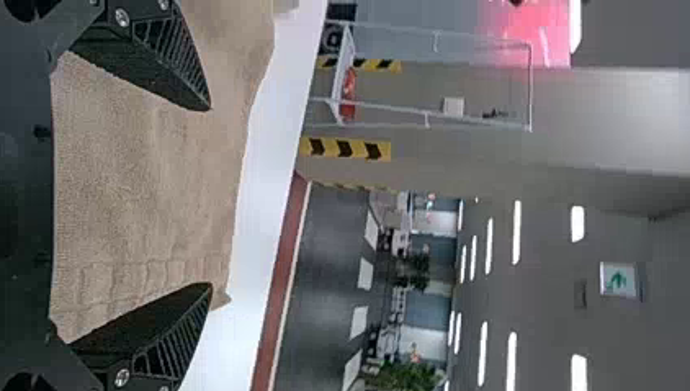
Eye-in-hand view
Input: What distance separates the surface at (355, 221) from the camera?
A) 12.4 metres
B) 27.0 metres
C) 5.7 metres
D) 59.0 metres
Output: C
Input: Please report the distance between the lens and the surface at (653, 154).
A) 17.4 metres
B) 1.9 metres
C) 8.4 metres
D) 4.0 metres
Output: B
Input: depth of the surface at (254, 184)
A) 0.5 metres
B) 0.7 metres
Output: A
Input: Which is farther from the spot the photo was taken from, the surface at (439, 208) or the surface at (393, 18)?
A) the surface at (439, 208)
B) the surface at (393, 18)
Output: A
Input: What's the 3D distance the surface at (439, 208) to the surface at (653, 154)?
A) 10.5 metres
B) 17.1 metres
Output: A
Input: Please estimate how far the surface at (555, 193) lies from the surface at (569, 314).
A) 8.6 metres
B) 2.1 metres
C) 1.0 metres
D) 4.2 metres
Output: B
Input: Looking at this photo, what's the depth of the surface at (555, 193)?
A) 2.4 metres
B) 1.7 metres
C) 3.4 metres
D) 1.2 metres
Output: A
